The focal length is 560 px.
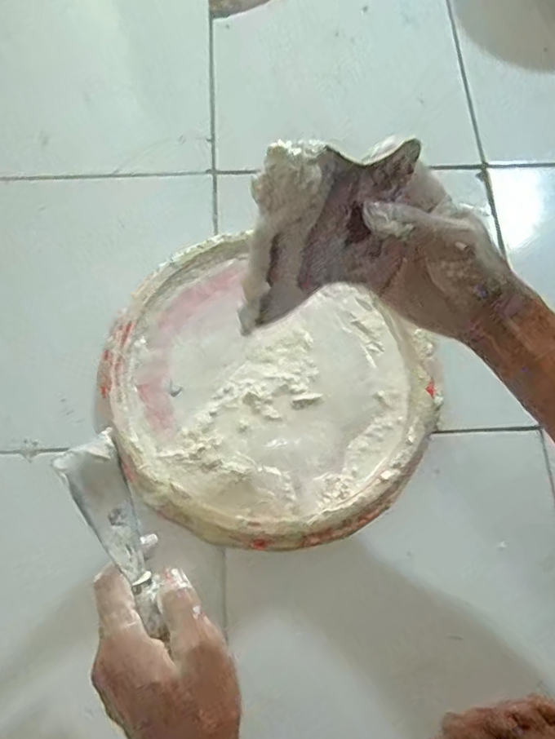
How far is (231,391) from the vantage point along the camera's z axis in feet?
1.753

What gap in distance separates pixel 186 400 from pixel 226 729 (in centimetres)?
29.1

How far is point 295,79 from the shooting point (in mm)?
686

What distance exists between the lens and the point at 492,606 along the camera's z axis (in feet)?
1.594

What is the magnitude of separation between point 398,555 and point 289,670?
13.4 cm

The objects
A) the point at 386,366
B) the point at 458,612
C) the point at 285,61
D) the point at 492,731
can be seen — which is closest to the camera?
the point at 492,731

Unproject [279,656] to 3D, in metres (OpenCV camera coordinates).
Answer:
(0.002, 0.241, 0.474)

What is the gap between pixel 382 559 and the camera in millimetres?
496

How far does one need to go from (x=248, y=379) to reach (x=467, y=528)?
24.2 centimetres

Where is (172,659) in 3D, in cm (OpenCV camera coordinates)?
(-5.8, 16.1, 31.3)

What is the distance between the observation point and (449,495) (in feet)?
1.692

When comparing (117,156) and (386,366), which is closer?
(386,366)

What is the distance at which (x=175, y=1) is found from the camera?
2.299 ft

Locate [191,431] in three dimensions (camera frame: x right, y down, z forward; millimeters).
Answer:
(-80, 58, 525)

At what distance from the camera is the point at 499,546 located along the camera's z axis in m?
0.504

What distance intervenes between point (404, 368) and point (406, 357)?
1.1 centimetres

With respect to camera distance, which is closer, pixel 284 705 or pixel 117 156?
pixel 284 705

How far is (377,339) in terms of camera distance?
21.74 inches

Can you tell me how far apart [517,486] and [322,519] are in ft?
0.608

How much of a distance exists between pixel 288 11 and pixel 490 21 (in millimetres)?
262

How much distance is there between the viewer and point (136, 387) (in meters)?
0.528

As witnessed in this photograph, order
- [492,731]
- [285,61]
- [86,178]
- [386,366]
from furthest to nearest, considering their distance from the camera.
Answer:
[285,61], [86,178], [386,366], [492,731]

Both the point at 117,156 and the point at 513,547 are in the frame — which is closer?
the point at 513,547
